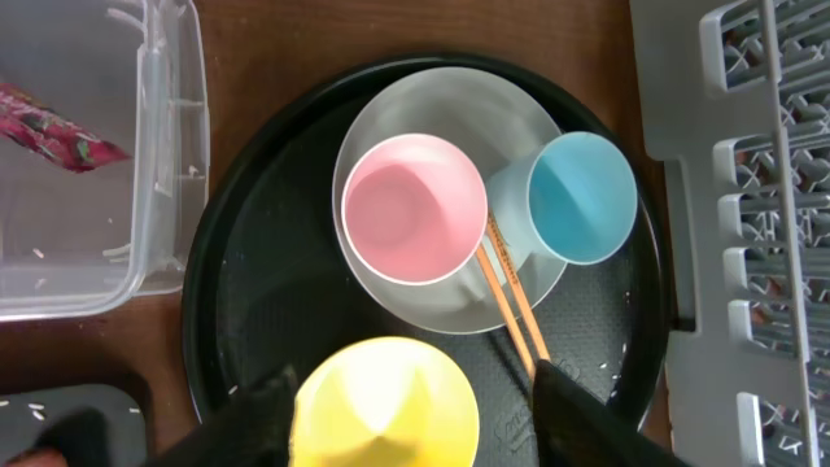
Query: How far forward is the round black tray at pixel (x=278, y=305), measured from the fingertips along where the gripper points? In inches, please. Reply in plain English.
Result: Along the gripper's pointing direction, the round black tray at pixel (x=278, y=305) lies ahead of the fingertips by 6.2 inches.
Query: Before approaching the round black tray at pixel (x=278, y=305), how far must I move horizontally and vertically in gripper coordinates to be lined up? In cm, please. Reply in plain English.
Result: The sideways and vertical offset from the gripper's axis to the round black tray at pixel (x=278, y=305) is 9.1 centimeters left and 9.3 centimeters down.
